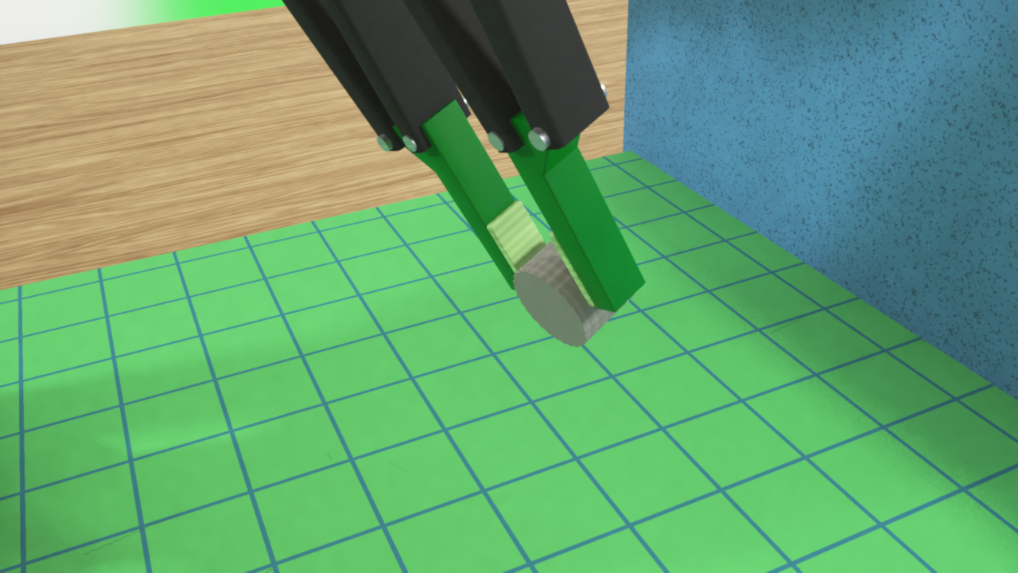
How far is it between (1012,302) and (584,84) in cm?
33.5

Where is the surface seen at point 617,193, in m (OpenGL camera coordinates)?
(0.076, 0.065, -0.643)

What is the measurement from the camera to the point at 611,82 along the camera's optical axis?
3328mm

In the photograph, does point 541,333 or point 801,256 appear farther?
point 801,256

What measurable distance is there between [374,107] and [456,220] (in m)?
0.386

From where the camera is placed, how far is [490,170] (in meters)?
0.230

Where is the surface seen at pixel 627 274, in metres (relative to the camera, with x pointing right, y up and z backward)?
(0.027, 0.003, -0.210)

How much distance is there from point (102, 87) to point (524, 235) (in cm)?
364.3

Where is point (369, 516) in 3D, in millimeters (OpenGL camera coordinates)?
(-58, -96, -383)

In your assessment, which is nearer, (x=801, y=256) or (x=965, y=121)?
(x=965, y=121)

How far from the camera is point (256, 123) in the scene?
10.090ft

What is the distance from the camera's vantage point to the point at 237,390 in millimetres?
461

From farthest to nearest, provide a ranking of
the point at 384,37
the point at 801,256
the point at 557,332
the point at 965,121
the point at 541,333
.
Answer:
1. the point at 801,256
2. the point at 541,333
3. the point at 965,121
4. the point at 557,332
5. the point at 384,37

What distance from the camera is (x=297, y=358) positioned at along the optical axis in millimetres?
483

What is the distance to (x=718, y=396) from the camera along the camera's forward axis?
1.460ft

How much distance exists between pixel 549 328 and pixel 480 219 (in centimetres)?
3.3

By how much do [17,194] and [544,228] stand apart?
250.9 cm

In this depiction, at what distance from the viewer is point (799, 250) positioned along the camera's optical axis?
0.554 m

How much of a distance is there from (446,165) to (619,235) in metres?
0.047

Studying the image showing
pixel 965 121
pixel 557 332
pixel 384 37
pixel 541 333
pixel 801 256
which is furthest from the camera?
pixel 801 256

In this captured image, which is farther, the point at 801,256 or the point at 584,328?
the point at 801,256

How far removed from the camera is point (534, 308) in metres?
0.233

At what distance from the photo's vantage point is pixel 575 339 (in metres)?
0.227
